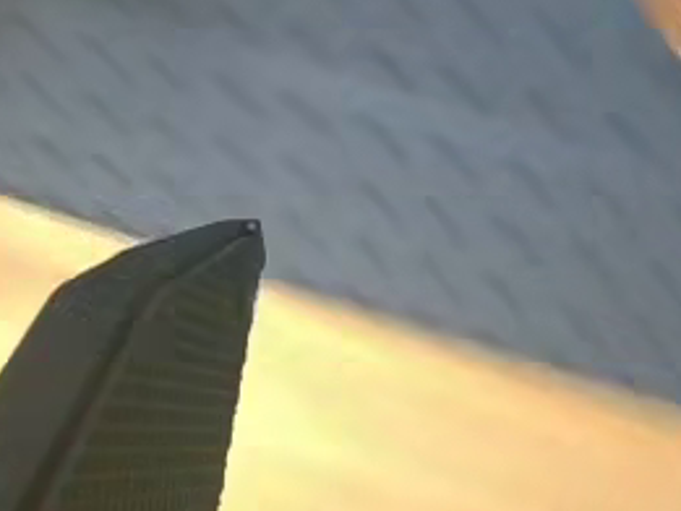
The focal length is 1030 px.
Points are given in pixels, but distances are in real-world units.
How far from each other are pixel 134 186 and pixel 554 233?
147mm

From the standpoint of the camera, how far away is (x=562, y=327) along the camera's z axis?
32.7 centimetres

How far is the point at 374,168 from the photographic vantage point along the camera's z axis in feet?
1.038

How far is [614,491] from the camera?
0.320 m

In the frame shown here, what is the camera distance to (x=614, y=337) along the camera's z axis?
32.0cm

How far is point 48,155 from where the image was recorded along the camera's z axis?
373mm

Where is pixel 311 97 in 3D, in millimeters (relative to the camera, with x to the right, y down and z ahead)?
(-8, -47, 309)

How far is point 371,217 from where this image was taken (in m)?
0.329

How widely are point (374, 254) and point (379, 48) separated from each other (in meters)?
0.077

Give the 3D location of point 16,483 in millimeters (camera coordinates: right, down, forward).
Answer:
(-19, 13, 66)

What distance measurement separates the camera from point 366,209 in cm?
32.8

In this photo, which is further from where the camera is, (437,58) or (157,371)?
(437,58)

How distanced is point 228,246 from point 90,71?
0.261 metres

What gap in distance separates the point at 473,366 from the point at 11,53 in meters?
0.184

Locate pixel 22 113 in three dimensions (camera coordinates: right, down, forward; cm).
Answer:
(-10.7, -4.9, 36.6)

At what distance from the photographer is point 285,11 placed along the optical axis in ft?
0.962

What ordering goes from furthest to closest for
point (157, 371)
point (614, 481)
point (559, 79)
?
point (614, 481), point (559, 79), point (157, 371)

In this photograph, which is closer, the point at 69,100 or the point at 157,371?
the point at 157,371

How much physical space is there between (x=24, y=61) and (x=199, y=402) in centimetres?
28.7

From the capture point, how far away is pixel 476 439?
33.2 centimetres

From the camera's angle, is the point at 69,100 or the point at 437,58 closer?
the point at 437,58

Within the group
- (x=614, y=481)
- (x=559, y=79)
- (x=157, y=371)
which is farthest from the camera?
(x=614, y=481)

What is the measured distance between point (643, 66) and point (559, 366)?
4.66 inches
